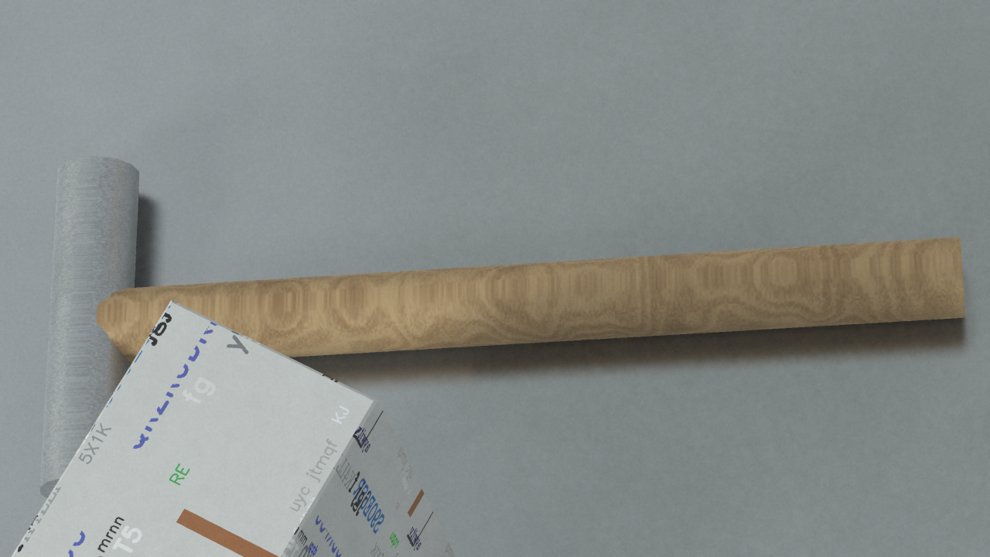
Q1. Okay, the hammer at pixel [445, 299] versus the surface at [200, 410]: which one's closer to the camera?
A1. surface at [200, 410]

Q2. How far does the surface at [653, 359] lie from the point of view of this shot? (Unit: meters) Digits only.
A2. 1.061

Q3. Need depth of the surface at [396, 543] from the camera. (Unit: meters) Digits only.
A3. 0.964

